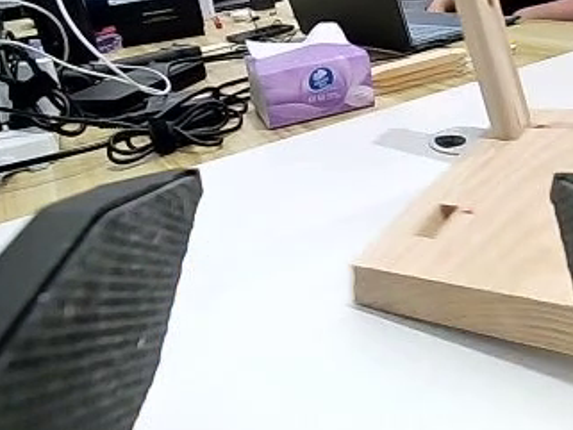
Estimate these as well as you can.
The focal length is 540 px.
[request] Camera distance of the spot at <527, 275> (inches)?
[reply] It's about 9.2 inches away.
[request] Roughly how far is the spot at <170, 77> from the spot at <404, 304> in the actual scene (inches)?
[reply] Estimated: 25.1 inches.
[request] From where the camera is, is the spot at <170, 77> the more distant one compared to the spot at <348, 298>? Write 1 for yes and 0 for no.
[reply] 1
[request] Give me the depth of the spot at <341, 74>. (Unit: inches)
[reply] It's about 22.3 inches away.
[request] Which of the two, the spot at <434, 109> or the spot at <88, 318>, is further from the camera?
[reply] The spot at <434, 109> sits farther back.
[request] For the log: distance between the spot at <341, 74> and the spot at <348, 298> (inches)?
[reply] Just about 13.2 inches.
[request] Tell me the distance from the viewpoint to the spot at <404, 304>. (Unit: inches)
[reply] Close to 10.5 inches.
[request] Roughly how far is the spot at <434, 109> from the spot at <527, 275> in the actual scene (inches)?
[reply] Estimated: 14.1 inches.
